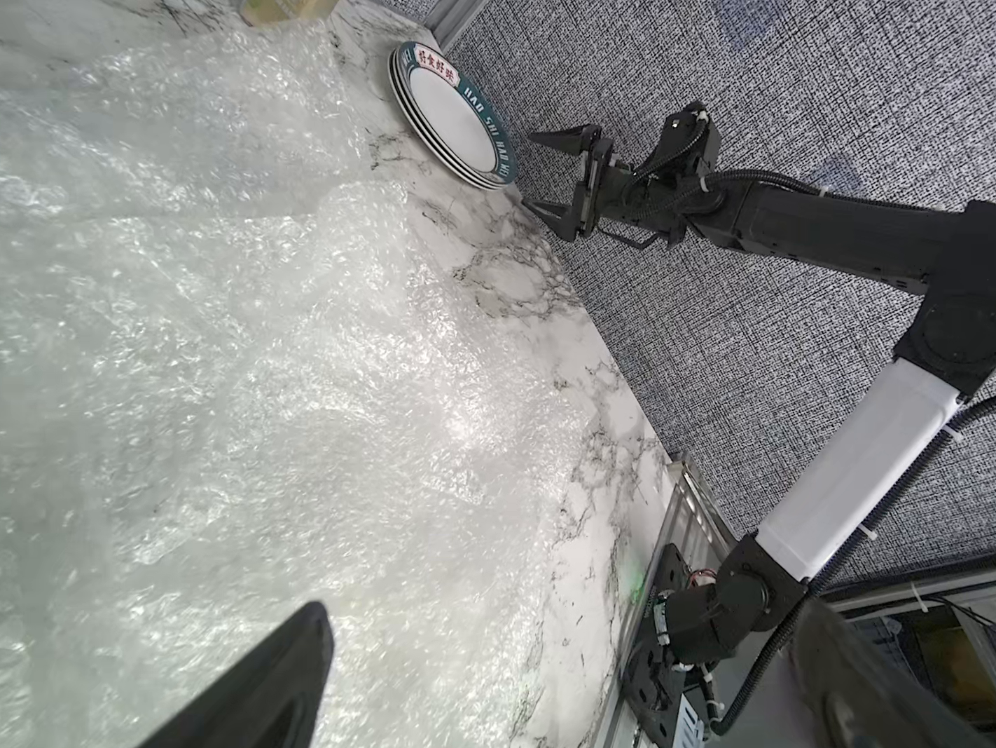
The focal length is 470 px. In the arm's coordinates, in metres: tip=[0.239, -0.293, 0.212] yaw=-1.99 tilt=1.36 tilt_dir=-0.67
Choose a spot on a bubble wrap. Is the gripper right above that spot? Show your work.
Bubble wrap: at (158, 364)
Going straight down, the gripper lands at: (173, 731)
Offset right in the picture ≈ -0.076 m
Offset up in the picture ≈ 0.130 m
Picture right, in the arm's axes = (cos(yaw), sin(yaw)) = (cos(-1.99), sin(-1.99)) = (-0.407, -0.913)
Picture up, in the arm's axes = (-sin(yaw), cos(yaw)) = (0.913, -0.407)
Move = offset right · picture right + offset up · picture up = -0.076 · (-0.407, -0.913) + 0.130 · (0.913, -0.407) = (0.150, 0.016) m
Goal = tip + move = (0.239, -0.293) + (0.150, 0.016) = (0.389, -0.277) m
Distance to move = √(0.150² + 0.016²) = 0.151 m
Lined up (within 0.02 m)? 0.151 ≥ 0.02, so no
